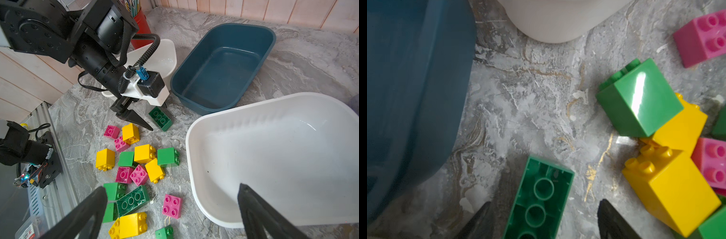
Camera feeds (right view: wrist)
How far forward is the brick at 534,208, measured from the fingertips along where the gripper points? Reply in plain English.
In the gripper's forward direction, the gap from the tips to the brick at 534,208 measures 0.9 cm.

